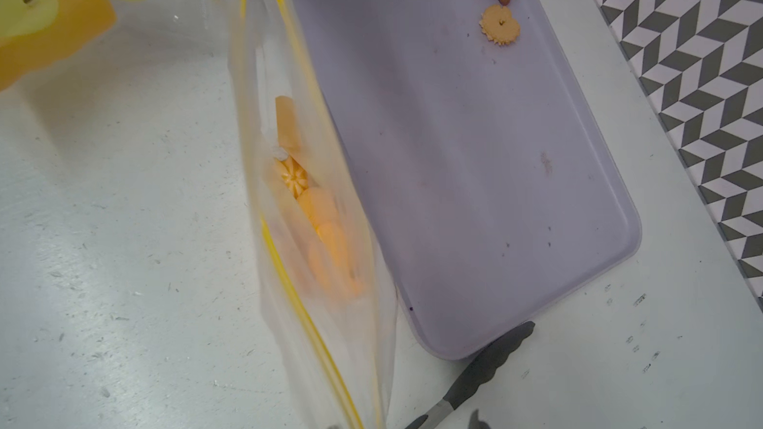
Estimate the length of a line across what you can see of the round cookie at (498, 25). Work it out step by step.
Real size ≈ 4.5 cm
Opposite edges: (487, 8), (510, 43)
Size in pixels = √((510 − 487)² + (43 − 8)²) = 42 px
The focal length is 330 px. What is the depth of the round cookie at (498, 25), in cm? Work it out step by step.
Depth = focal length × real size / size in pixels = 330 × 4.5 / 42 = 35.4 cm
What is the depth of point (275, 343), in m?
0.239
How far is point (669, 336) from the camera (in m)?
0.361
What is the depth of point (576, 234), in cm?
34.7
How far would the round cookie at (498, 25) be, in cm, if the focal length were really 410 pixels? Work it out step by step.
Depth = focal length × real size / size in pixels = 410 × 4.5 / 42 = 43.9 cm
